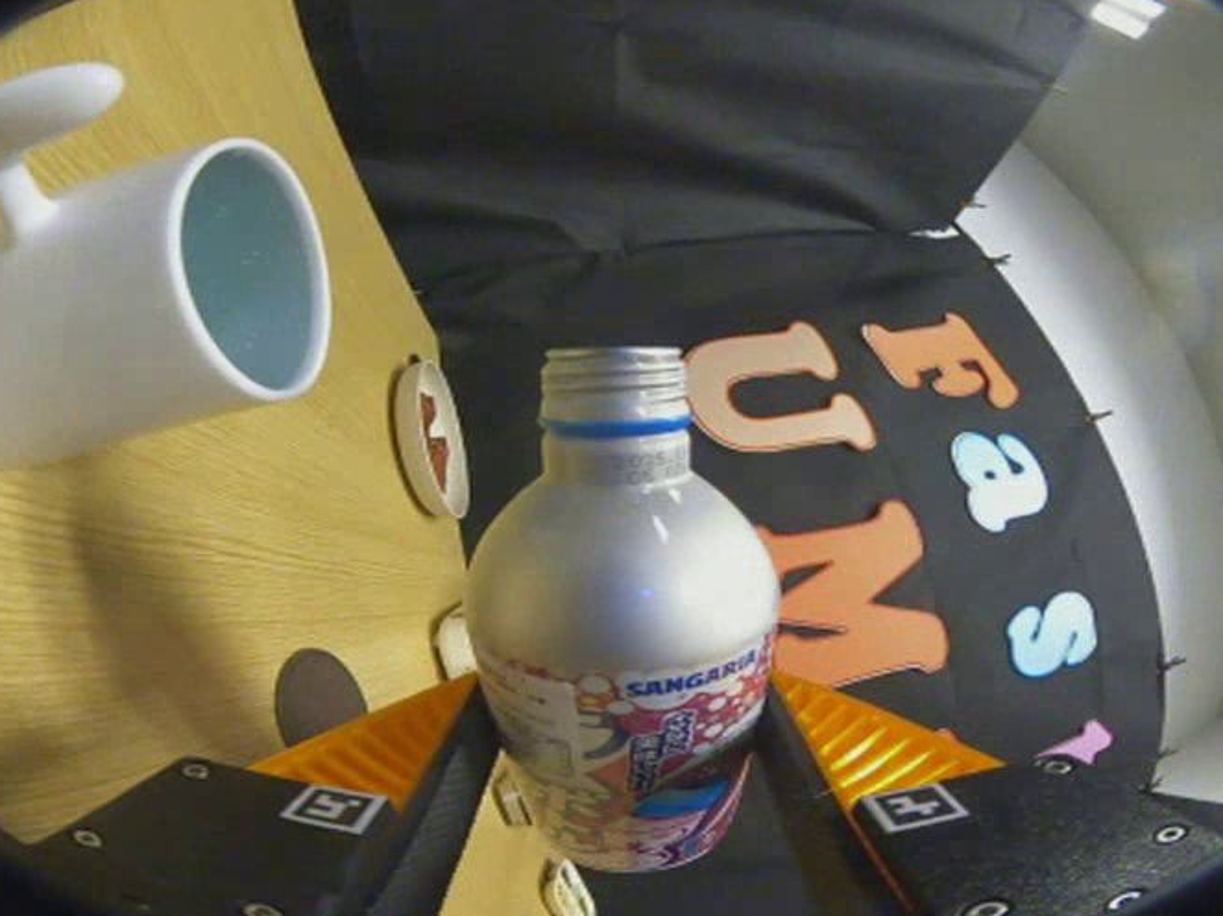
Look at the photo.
How wide is the silver bottle located at (x=623, y=588), for grasping purposes?

5.8 centimetres

